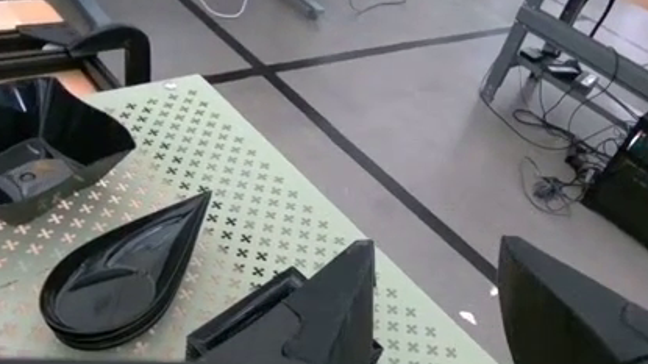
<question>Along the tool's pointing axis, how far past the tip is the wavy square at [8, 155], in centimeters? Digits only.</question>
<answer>18.2</answer>
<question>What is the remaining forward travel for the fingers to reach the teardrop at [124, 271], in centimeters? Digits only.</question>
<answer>11.1</answer>
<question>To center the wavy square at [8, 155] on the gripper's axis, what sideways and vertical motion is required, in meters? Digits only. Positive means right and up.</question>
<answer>(-0.231, -0.038)</answer>
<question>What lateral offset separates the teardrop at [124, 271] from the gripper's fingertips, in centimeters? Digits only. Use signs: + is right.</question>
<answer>-13.4</answer>
